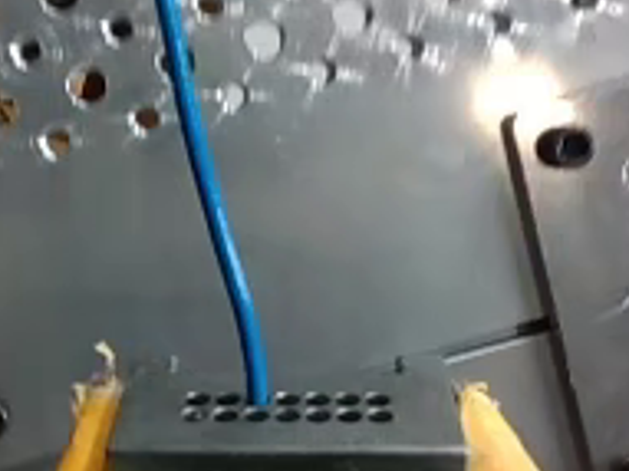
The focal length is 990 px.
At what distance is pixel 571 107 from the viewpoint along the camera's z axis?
22.4 cm

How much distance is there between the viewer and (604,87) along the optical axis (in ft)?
0.75

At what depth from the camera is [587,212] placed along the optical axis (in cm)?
22.6

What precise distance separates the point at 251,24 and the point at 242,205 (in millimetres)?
39

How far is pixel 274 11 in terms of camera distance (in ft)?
0.71

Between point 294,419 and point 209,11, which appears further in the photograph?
point 209,11

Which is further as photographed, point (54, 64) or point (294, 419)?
point (54, 64)

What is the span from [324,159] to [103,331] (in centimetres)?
6.2

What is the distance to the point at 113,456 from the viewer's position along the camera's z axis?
0.360ft

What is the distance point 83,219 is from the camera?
216 millimetres

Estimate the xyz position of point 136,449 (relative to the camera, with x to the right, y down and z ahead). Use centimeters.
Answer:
(-2.0, 2.4, 11.0)

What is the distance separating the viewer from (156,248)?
0.716 feet

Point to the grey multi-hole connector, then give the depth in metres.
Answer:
(294, 456), 0.110 metres

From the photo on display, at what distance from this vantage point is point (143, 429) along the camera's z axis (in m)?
0.11

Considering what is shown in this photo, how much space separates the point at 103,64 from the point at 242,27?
0.03 metres

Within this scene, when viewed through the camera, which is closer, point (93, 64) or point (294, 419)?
point (294, 419)

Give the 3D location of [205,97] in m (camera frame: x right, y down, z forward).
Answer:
(-0.024, -0.030, 0.217)

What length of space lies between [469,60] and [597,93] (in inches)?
1.15
